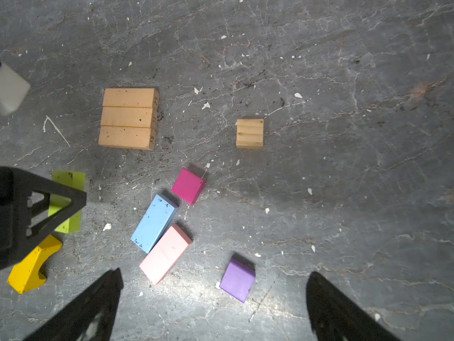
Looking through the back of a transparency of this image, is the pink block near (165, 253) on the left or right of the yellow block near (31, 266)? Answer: left
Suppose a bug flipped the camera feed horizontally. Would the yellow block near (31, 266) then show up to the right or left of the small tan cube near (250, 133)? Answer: right
